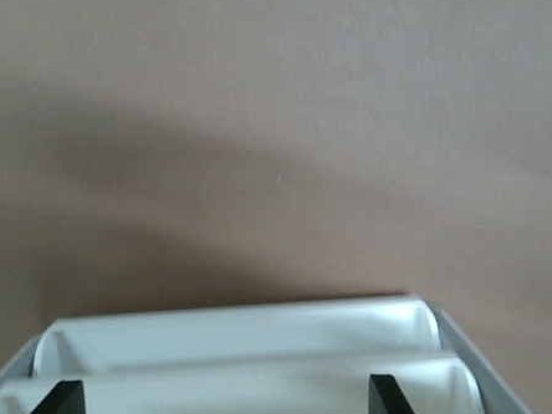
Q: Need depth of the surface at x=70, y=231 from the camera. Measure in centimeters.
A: Roughly 31.6 cm from the viewpoint.
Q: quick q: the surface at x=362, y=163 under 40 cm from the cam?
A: Yes.
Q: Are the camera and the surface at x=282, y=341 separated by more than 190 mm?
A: Yes.
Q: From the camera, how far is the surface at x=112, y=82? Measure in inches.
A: About 11.5 in from the camera.
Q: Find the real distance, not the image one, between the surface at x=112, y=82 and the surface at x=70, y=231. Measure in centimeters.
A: About 10.3 cm apart.
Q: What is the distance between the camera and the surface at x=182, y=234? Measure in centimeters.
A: Depth: 31.9 cm.
